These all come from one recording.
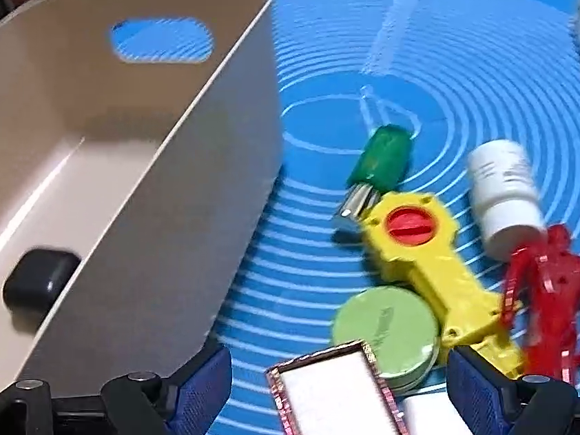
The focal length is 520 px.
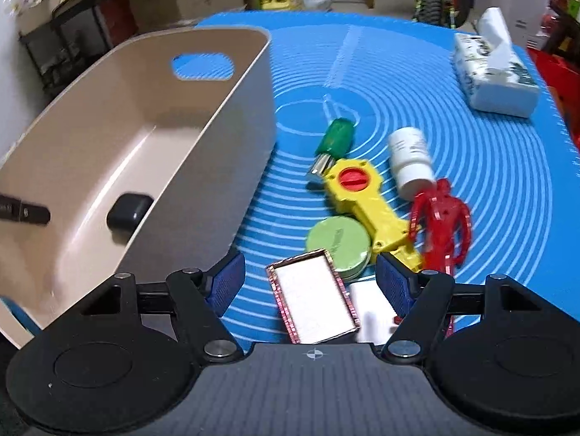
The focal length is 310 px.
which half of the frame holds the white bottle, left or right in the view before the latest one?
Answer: Right
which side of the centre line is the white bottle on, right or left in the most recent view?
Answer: Right
